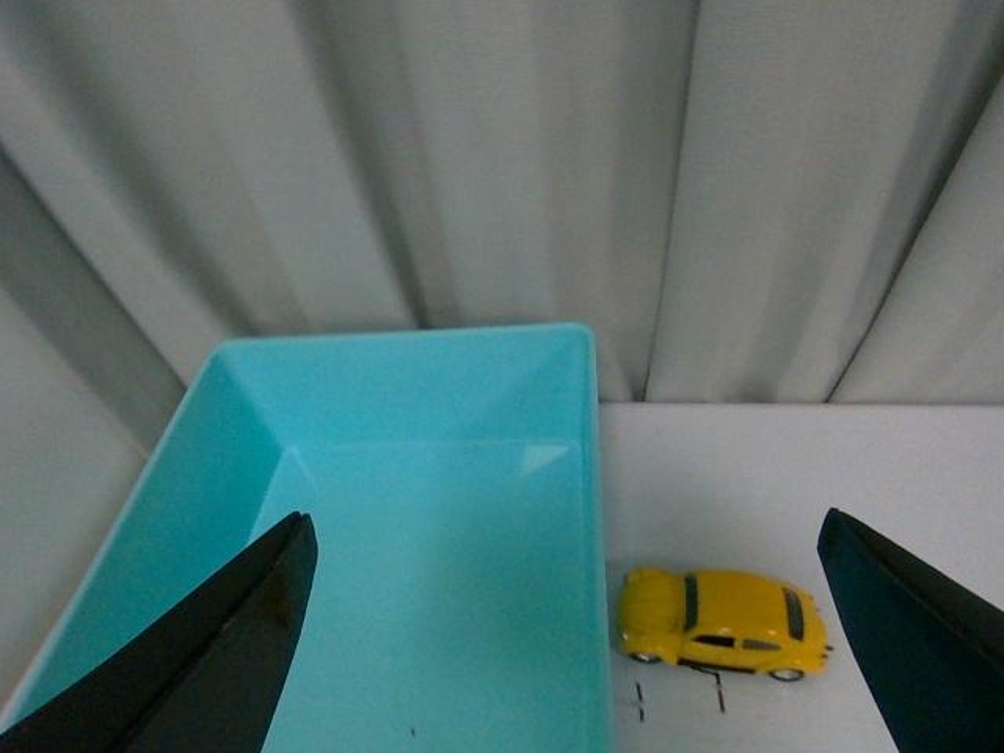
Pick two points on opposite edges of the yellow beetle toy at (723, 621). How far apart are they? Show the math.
Actual size ≈ 4.9 cm
Edges: (717, 668), (731, 572)
Apparent size = √((731 - 717)² + (668 - 572)²) = 97 px
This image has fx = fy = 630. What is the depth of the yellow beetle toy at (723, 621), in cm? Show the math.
Depth = focal length × actual size / apparent size = 630 × 4.9 / 97 = 31.8 cm
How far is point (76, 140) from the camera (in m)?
0.316
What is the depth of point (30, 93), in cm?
29.3
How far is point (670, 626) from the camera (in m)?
0.316
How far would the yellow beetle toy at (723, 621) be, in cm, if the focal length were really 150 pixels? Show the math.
Depth = focal length × actual size / apparent size = 150 × 4.9 / 97 = 7.6 cm
